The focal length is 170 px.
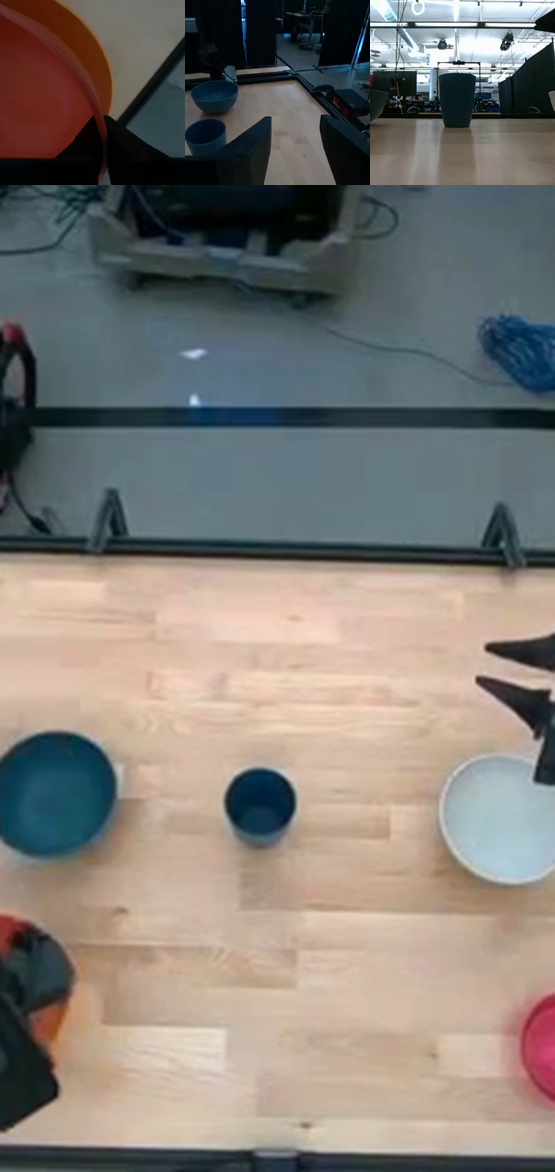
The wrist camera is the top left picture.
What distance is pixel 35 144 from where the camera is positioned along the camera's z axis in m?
0.139

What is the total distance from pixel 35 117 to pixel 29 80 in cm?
3.2

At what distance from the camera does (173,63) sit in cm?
22.7

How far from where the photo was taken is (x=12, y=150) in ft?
0.457

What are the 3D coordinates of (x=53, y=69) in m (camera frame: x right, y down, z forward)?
(-0.029, -0.017, 0.120)

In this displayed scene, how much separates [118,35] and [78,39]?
0.048 meters

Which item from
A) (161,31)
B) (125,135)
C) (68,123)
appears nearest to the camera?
(125,135)

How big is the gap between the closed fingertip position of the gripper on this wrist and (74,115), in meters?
0.024

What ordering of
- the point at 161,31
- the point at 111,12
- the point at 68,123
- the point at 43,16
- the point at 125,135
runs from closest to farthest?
the point at 125,135 < the point at 68,123 < the point at 43,16 < the point at 111,12 < the point at 161,31

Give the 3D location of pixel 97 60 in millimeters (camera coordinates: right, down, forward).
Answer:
(5, -36, 191)

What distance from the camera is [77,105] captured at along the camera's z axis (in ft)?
0.401

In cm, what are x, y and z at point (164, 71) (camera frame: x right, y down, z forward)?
(9.6, -2.8, 22.8)

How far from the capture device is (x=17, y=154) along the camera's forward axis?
139 millimetres

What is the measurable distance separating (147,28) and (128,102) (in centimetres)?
9.9

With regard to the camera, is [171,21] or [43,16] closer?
[43,16]

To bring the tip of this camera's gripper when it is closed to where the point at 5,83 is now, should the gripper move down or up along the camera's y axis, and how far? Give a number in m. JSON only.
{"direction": "up", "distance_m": 0.028}

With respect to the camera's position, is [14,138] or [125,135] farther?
[14,138]

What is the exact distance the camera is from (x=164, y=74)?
0.230 meters

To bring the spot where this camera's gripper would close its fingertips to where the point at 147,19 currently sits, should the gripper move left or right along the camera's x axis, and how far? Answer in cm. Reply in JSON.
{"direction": "right", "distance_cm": 5.8}

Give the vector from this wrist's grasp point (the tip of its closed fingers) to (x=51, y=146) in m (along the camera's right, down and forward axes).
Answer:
(-0.039, 0.025, 0.027)

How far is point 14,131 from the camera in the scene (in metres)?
0.139

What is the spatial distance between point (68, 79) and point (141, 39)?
0.124 m

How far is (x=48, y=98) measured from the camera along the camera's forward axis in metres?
0.130

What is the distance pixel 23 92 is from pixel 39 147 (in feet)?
0.159

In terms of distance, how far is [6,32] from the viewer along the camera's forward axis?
0.362 ft

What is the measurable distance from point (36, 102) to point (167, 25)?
175 millimetres

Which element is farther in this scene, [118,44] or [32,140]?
[118,44]
